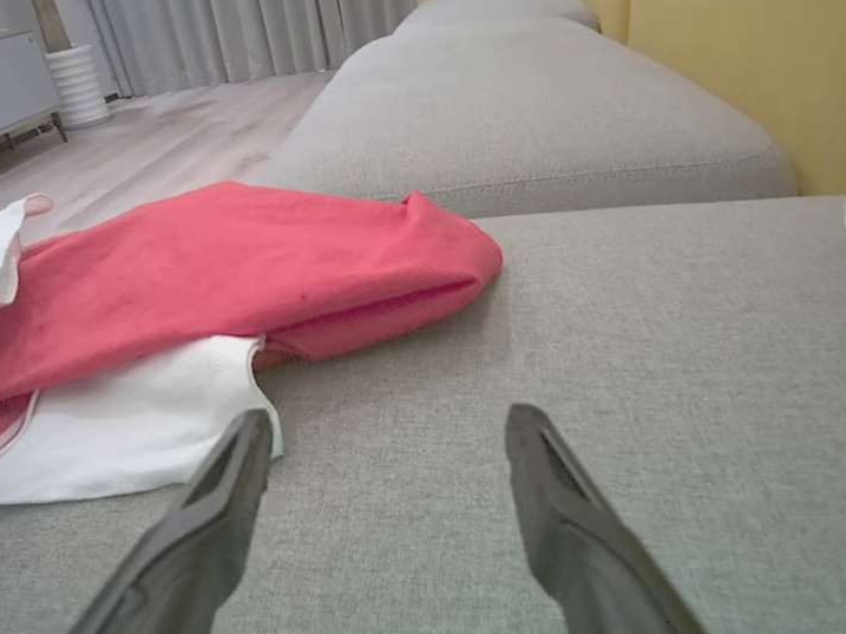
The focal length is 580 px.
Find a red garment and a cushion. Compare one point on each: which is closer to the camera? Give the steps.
Red garment: pixel (314, 270), depth ≈ 22.6 cm
Cushion: pixel (507, 115), depth ≈ 60.3 cm
Depths: 22.6 < 60.3
Closer: red garment
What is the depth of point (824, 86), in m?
0.512
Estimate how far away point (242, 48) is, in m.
3.350
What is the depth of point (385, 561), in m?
0.163
